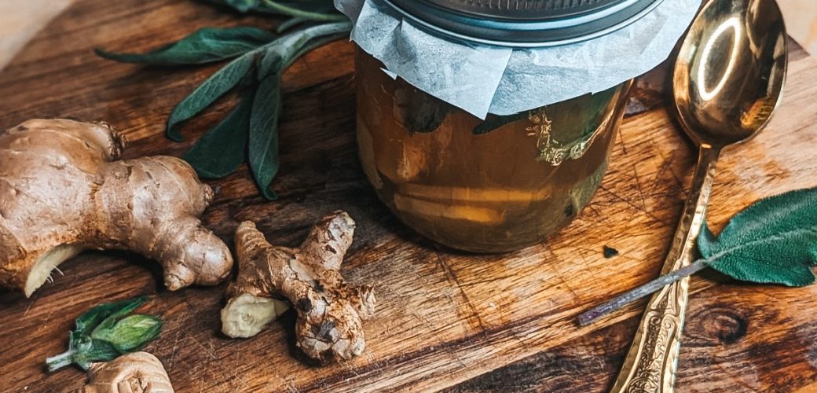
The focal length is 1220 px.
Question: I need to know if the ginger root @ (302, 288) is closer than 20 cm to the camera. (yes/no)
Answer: No.

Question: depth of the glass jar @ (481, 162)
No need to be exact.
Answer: Roughly 36 cm.

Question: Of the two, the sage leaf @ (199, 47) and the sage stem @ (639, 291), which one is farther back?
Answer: The sage leaf.

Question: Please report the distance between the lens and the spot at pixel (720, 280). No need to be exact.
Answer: Roughly 39 cm.

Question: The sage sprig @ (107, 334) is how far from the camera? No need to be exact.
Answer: Roughly 38 cm.

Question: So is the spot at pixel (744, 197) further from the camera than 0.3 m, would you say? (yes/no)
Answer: Yes.

